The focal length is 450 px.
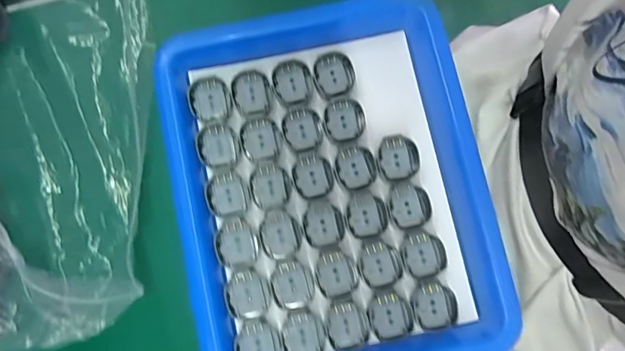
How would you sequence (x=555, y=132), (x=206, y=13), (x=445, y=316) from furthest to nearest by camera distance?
(x=206, y=13) → (x=555, y=132) → (x=445, y=316)

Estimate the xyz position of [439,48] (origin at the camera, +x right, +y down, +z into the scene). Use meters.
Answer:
(0.078, -0.077, 0.272)

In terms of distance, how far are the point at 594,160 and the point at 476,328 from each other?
12.1 centimetres

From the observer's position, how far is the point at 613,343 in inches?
13.62

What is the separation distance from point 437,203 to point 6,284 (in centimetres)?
25.2

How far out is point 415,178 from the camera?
0.268 metres

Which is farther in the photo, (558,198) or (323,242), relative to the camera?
(558,198)

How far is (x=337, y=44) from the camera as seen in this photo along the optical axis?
0.942 feet

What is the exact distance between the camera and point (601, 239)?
0.264 metres

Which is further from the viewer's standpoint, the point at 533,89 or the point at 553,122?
the point at 533,89

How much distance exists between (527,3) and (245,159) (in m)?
1.103

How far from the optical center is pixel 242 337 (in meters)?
0.254

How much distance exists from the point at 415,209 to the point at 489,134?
134mm

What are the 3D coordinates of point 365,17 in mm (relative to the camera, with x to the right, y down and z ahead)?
(32, -98, 276)

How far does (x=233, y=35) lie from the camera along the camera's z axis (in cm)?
26.8

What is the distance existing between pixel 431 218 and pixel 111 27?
23.9 cm

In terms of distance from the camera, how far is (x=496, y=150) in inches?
13.97

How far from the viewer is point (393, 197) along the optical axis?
268 mm

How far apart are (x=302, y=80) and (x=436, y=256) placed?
0.134 m

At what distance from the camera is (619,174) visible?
0.249 meters

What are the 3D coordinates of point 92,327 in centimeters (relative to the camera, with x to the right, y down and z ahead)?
(-12.4, 8.5, 25.1)

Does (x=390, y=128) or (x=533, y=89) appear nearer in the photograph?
(x=390, y=128)

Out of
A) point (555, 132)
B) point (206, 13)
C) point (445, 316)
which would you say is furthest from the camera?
point (206, 13)
